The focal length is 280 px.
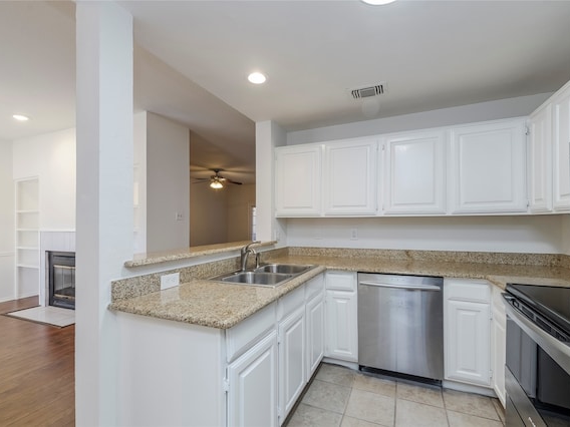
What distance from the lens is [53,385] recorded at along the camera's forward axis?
232cm

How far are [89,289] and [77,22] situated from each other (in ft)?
4.44

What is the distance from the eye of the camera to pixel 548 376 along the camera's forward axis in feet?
3.51

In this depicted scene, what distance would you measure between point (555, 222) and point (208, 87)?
3.20 meters

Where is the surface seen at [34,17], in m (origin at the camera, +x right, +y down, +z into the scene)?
(-1.63, -1.28, 1.87)

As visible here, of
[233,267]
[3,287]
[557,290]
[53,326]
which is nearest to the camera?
[557,290]

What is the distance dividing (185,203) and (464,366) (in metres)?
3.63

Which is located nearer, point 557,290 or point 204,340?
point 204,340

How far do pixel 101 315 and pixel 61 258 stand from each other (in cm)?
401

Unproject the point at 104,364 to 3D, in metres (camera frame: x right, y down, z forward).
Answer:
(-0.89, 0.75, 1.40)

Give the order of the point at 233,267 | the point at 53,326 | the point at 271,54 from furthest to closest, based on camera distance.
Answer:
the point at 53,326 → the point at 233,267 → the point at 271,54

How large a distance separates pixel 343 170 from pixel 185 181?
2.36 m

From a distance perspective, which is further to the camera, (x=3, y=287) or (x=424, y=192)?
(x=3, y=287)

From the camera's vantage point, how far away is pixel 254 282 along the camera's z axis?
7.56 ft

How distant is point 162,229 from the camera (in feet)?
12.0

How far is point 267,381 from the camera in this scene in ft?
4.95

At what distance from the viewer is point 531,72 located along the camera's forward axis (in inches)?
80.1

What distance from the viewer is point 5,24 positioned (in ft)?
6.41

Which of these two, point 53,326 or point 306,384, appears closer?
point 306,384

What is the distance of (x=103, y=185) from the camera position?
138 cm

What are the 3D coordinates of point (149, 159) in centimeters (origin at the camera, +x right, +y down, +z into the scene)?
(-168, -67, 349)

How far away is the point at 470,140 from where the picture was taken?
2328mm

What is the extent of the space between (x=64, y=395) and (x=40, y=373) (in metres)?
0.56
